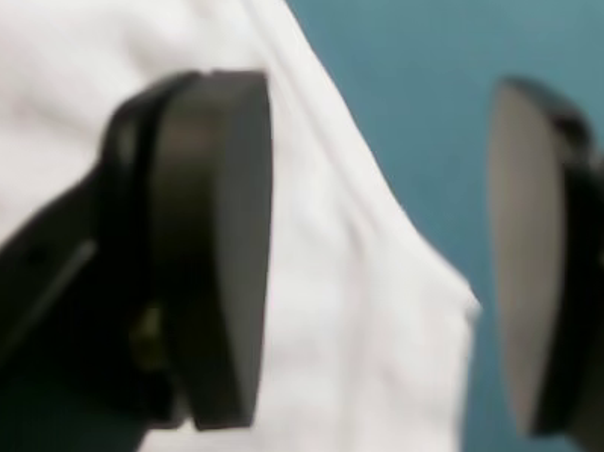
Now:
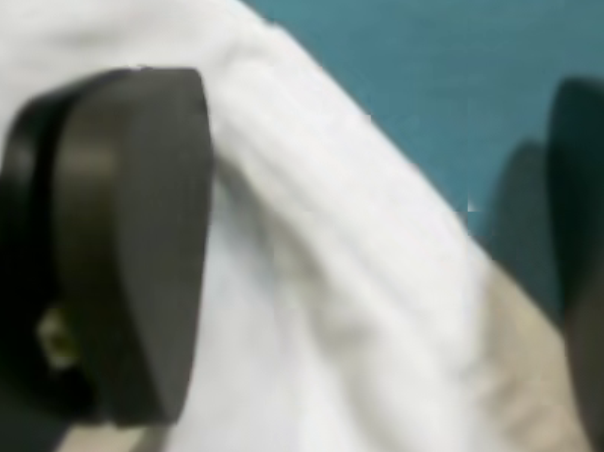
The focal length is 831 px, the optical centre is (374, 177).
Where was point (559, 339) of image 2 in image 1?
[290, 11]
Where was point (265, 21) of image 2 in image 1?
out of view
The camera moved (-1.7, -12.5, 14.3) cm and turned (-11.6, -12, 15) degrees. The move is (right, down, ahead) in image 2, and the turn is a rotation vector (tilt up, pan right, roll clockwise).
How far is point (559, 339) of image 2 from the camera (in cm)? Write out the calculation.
Same point in image 1: (290, 11)
Lens distortion: small
Without the rotation = (290, 11) rotated by (11.6, 12, -15) degrees = (398, -165)
Disparity in y = -165 - 339 = -504 px
Pixels from centre = -165 - 177 = -342 px
Depth = (focal length * move down - pixels from centre * move ahead) / disparity = (831 * (-12.5) - (-342) * 14.3) / (-504) = (-10387.5 - (-4890.6)) / (-504) = -5496.9 / (-504) = 10.9 cm
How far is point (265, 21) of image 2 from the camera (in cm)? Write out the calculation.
Same point in image 1: out of view, so can't triangulate
Depth ~ 13.0 cm
